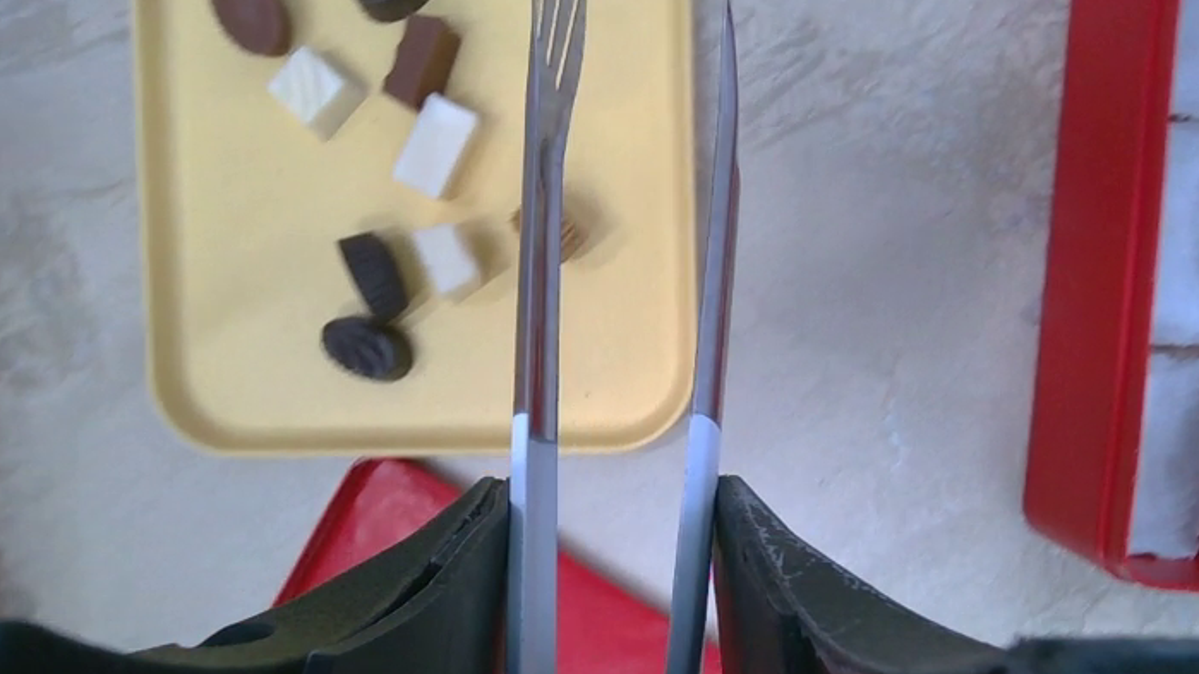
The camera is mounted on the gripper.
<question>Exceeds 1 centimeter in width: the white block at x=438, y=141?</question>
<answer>Yes.</answer>
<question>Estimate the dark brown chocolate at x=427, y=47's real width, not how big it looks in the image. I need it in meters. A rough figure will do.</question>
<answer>I'd estimate 0.02 meters.</answer>
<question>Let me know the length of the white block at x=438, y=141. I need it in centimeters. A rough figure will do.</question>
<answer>Best guess, 4 centimeters.</answer>
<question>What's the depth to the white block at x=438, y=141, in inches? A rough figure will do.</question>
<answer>I'd say 11 inches.</answer>
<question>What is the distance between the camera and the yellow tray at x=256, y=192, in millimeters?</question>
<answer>Close to 300 millimeters.</answer>
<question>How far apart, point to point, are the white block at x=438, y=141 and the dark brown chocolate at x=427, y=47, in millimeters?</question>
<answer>Approximately 34 millimeters.</answer>
